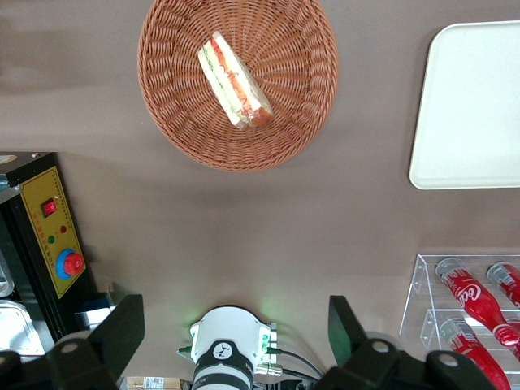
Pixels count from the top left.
Between the sandwich and the reddish-brown wicker basket, what's closest to the camera?
Answer:
the sandwich
Could you tell me the width of the sandwich, in m?
Answer:
0.055 metres
I'd like the real length of the sandwich, please. Give it in m.
Answer:
0.150 metres
